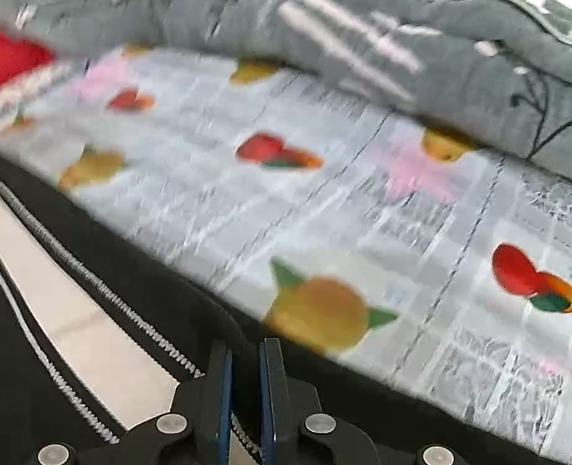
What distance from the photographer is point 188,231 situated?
26.5 cm

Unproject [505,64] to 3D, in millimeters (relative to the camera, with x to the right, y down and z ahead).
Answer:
(192, -145, 267)

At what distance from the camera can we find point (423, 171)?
1.058ft

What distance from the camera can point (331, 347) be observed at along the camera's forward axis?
0.203 m

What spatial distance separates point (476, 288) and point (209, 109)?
0.329 m

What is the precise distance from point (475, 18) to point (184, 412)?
14.39 inches

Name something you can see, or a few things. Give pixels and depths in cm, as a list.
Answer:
- fruit-print grey sheet [424,233]: 27.2 cm

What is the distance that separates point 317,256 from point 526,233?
18.1 centimetres

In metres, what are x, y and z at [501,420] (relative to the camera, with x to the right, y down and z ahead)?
(0.118, 0.097, 0.163)

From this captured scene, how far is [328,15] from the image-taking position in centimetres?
34.5

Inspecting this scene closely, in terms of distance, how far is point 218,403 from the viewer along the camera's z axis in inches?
3.30

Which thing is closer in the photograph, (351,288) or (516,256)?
(351,288)

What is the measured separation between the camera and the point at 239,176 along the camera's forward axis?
31.9 centimetres

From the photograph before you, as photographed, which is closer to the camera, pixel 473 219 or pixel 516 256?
pixel 516 256

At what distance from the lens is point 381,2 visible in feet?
1.088

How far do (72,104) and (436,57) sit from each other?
46.2 centimetres

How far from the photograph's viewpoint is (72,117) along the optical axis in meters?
0.418

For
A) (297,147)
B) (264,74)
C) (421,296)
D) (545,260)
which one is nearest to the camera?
(421,296)
